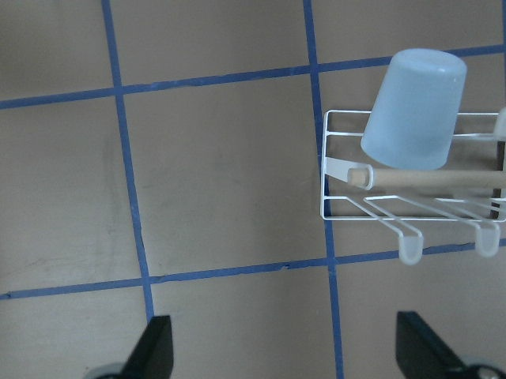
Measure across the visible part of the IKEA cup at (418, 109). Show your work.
Actual size ≈ 6.4 cm
Opposite edges: (377, 99), (455, 118)
Size in pixels = √((455 − 377)² + (118 − 99)²) = 80 px
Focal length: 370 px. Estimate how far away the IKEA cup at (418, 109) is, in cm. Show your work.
Depth = focal length × actual size ÷ size in pixels = 370 × 6.4 ÷ 80 = 29.6 cm
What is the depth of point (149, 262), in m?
0.467
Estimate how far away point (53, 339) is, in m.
0.476
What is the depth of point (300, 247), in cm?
46.6
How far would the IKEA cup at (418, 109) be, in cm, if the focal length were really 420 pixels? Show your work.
Depth = focal length × actual size ÷ size in pixels = 420 × 6.4 ÷ 80 = 33.6 cm
